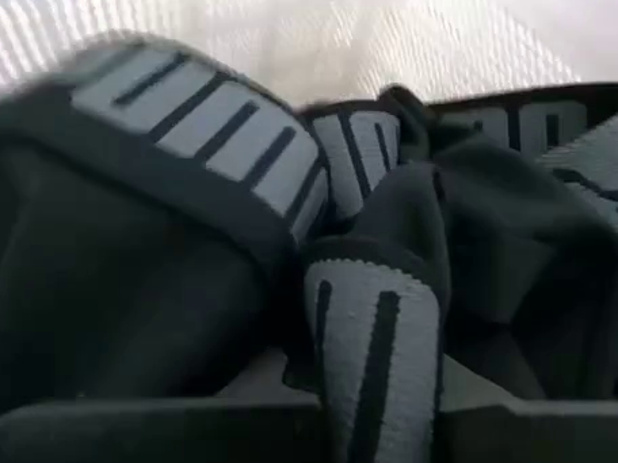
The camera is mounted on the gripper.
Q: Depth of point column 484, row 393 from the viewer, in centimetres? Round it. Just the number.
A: 6
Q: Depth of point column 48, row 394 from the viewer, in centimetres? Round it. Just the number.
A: 8
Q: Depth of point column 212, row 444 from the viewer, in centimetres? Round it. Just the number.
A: 4
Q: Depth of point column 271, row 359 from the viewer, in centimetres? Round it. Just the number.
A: 7
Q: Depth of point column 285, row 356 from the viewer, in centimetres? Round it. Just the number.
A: 7
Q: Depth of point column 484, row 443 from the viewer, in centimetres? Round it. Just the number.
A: 4
